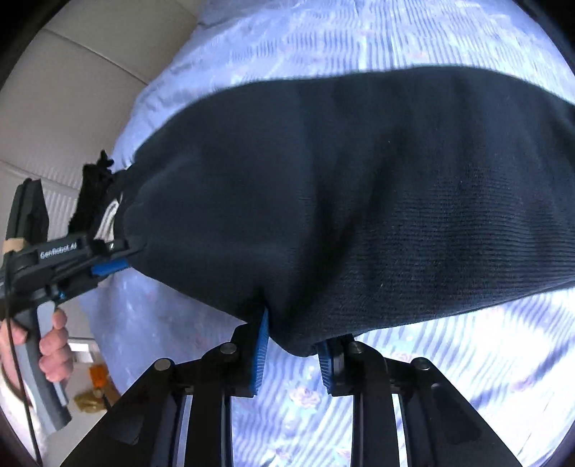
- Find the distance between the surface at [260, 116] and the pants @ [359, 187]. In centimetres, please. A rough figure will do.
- 9 cm.
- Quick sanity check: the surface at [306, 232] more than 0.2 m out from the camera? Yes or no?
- No.
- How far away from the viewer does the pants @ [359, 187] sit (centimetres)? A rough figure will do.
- 11 cm.
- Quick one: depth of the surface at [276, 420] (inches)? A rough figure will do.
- 6 in.
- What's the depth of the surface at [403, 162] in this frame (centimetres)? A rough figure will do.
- 10 cm.
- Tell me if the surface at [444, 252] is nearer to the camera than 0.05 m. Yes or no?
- No.
